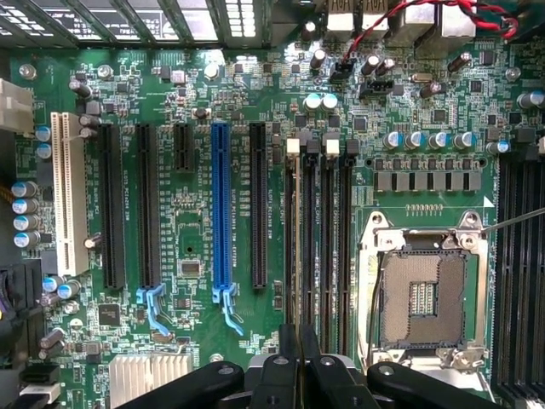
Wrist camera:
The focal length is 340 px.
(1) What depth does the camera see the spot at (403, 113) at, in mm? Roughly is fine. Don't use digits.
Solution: One hundred ninety-one millimetres
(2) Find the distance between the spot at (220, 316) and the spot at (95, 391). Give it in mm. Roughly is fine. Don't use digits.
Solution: Eighty-six millimetres
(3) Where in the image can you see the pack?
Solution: Pack not found
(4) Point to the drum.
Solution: Not in frame
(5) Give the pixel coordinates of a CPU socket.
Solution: (423, 294)
